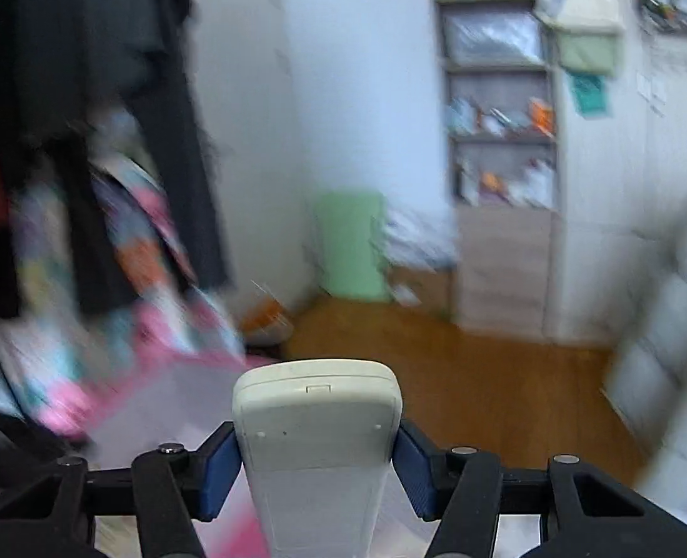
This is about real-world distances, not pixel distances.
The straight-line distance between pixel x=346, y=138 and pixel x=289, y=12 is 79.4 centimetres.
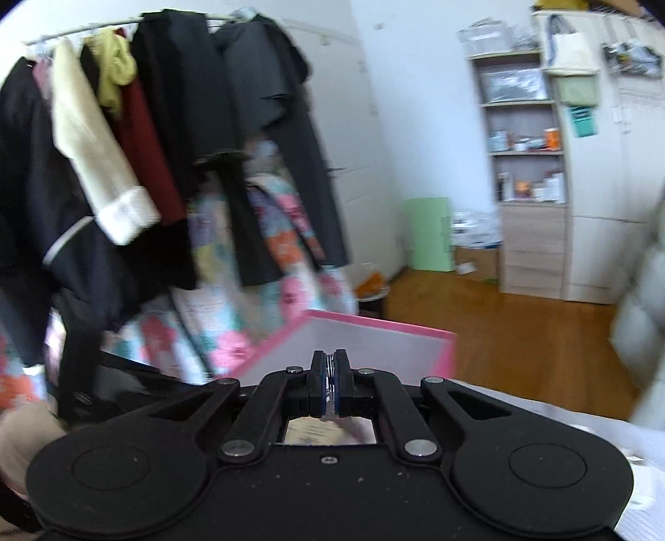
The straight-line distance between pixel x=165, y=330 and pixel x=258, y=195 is 57.4 centimetres.
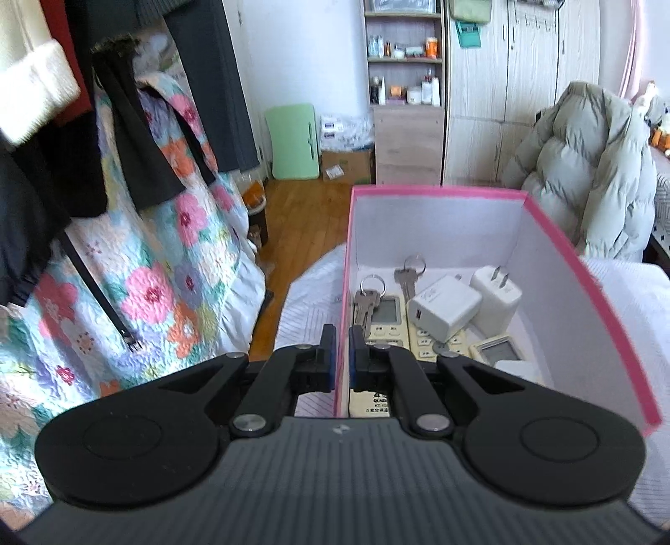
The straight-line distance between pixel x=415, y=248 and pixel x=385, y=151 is 177.6 centimetres.
